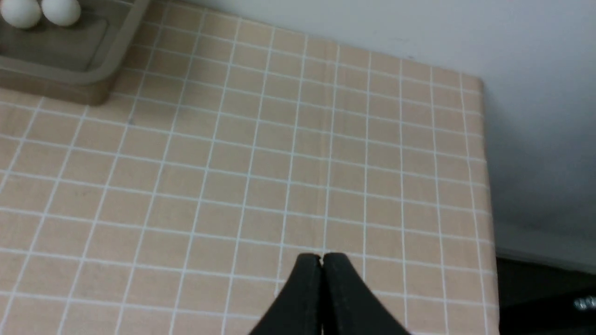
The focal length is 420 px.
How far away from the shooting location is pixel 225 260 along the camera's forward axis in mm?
442

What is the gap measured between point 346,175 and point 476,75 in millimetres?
292

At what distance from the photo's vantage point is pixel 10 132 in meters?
0.449

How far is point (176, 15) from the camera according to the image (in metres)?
0.568

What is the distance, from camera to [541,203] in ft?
3.324

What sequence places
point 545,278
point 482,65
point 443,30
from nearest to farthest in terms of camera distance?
point 443,30, point 482,65, point 545,278

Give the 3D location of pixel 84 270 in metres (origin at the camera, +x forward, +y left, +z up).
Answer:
(0.407, 0.213, -0.092)

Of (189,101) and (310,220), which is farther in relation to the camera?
(189,101)

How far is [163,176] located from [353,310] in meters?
0.418

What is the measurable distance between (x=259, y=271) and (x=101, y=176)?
0.195 metres

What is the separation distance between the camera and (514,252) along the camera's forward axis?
134.0 centimetres

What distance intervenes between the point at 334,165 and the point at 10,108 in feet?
1.202

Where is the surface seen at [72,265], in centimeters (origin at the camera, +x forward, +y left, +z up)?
(40.7, 22.5, -8.7)

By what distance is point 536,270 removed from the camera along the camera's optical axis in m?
1.445

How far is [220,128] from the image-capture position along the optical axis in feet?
1.668

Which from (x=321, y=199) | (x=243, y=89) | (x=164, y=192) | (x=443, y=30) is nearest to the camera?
(x=164, y=192)

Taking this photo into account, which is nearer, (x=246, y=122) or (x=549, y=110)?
(x=246, y=122)

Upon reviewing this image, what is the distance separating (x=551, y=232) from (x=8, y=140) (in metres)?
1.241

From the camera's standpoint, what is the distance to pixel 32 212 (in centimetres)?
41.9

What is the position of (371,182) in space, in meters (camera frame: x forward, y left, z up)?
(0.524, -0.080, -0.009)

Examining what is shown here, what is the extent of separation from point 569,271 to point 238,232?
143.9 centimetres

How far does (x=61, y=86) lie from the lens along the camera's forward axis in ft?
1.430
